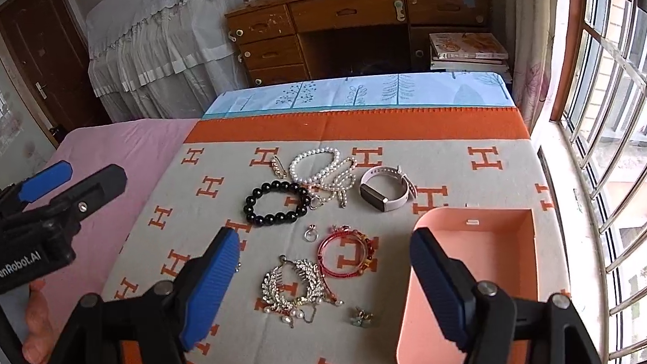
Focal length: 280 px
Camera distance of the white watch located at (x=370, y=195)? Roughly 13.5 in.
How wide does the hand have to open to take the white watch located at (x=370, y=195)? Roughly 2.4 in.
